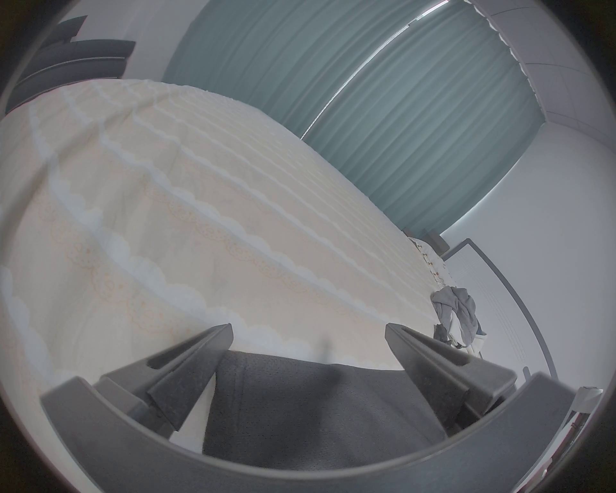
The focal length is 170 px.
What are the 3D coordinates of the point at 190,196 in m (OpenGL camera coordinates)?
(-0.107, 0.046, -0.131)

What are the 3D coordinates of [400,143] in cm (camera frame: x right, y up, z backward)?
(76.6, 83.7, -111.8)

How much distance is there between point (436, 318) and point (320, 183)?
55.5cm

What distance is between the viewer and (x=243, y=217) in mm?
163

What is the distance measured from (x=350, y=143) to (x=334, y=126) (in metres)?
0.185

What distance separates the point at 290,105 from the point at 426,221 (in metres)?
1.676

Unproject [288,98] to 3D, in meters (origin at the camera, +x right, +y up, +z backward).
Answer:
(-0.144, 1.160, -1.036)

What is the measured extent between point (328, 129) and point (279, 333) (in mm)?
1454

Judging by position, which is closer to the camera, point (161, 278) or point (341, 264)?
point (161, 278)

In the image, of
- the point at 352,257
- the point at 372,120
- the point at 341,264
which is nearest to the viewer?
the point at 341,264

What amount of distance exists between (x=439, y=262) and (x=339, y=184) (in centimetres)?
98.0

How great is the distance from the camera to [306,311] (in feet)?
0.464

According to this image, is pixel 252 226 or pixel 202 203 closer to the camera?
pixel 202 203

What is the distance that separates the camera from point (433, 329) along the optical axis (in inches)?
13.45

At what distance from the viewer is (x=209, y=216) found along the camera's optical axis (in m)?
0.135

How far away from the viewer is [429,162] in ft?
3.751

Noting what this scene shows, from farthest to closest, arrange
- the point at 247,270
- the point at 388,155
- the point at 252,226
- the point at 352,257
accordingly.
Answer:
the point at 388,155 → the point at 352,257 → the point at 252,226 → the point at 247,270

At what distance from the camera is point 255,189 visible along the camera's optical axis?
0.210 metres

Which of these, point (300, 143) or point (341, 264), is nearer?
point (341, 264)

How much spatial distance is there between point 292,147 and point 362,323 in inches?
23.61

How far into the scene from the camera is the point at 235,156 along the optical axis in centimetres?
23.6

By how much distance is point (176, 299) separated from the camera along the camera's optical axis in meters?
0.081

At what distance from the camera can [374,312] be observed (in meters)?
0.210
